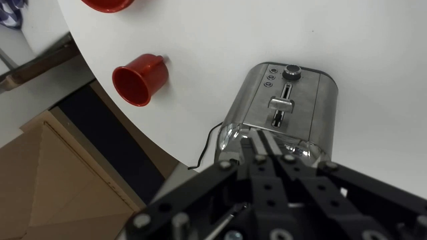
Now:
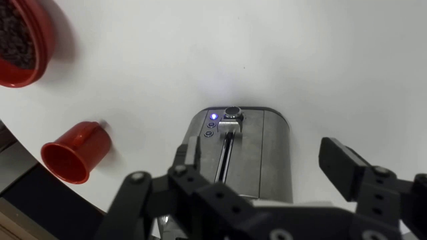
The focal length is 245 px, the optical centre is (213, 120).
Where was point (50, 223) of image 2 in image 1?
[94, 137]
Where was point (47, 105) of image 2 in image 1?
[118, 32]
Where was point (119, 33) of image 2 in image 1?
out of view
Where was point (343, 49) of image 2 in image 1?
[413, 30]
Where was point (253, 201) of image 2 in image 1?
[303, 142]
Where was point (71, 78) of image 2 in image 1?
[147, 11]
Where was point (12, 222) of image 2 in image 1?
[64, 129]
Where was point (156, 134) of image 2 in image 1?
[212, 77]
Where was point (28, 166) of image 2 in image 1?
[73, 85]
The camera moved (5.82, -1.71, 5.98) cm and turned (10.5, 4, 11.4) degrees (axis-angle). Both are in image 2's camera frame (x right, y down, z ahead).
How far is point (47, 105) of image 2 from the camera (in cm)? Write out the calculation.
In image 1: (118, 32)
Lens distortion: small
Without the rotation = (118, 32) rotated by (-10.5, -4, -11.4) degrees = (91, 99)
Shift in x = 91 - 47 = 44 px
Pixels from centre = 91 - 213 = -122 px
Depth = (focal length × move right - pixels from centre × move ahead) / shift = (245 × 5.82 - (-122) × 5.98) / 44 = (1425.9 - (-729.56)) / 44 = 2155.46 / 44 = 49.0 cm
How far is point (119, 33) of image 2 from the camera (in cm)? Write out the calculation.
In image 1: out of view, so can't triangulate
Estimated depth ≈ 36.3 cm
